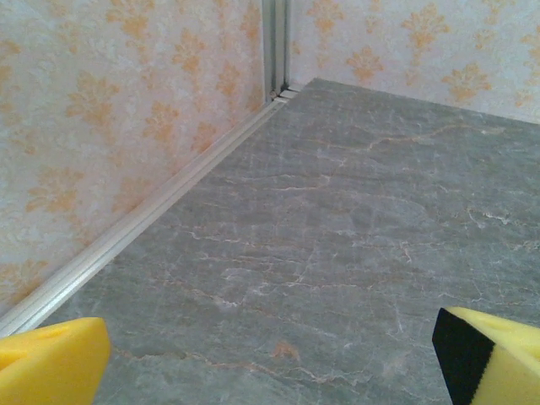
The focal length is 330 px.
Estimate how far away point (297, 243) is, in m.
0.303
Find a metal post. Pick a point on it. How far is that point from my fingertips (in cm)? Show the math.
Where the fingertips would meet: at (270, 326), depth ≈ 9.4 cm
Metal post: at (274, 43), depth ≈ 53.2 cm
Ahead = object depth - fingertip depth = 53.2 - 9.4 = 43.8 cm
Right of the fingertips ≈ 1.3 cm
Down from the fingertips ≈ -29.2 cm
Distance = √(ahead² + right² + down²) = √(43.8² + 1.3² + (-29.2)²) = 52.7 cm
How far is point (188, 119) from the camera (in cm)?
44.3
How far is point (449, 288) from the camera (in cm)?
26.5
